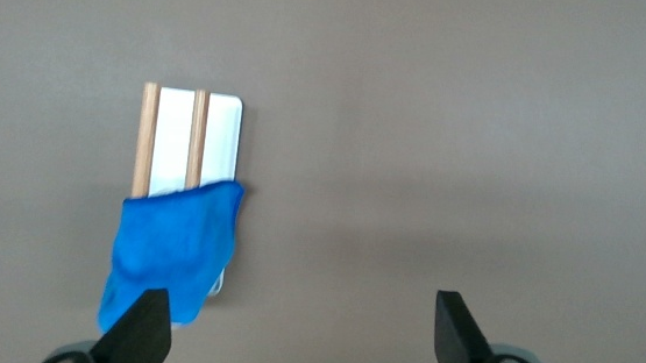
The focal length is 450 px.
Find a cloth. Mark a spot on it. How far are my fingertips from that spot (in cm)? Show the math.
Where the fingertips would meet: pixel (302, 318), depth ~ 16.4 cm
Cloth: pixel (172, 247), depth ~ 44.7 cm
Forward = object depth - fingertip depth = 44.7 - 16.4 = 28.3 cm
Right of the fingertips ~ -14.6 cm
Down from the fingertips ~ 3.6 cm
Total distance = sqrt(forward**2 + right**2 + down**2) = sqrt(28.3**2 + (-14.6)**2 + 3.6**2) = 32.0 cm
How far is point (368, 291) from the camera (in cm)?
57.3
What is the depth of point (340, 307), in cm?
57.1
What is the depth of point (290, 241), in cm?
56.2
